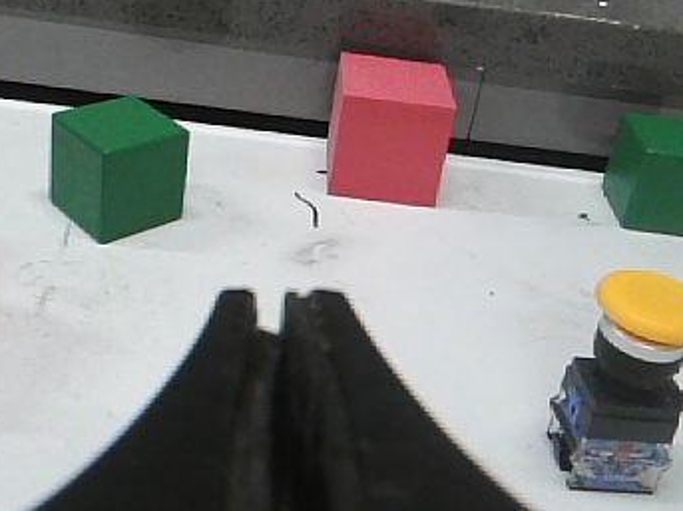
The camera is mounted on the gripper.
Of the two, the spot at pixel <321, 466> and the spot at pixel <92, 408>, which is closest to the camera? The spot at pixel <321, 466>
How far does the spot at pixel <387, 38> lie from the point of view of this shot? 548 millimeters
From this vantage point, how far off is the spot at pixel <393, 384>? 99 millimeters
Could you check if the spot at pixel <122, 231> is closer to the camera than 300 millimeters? Nope
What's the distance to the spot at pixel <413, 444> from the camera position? 86 millimeters
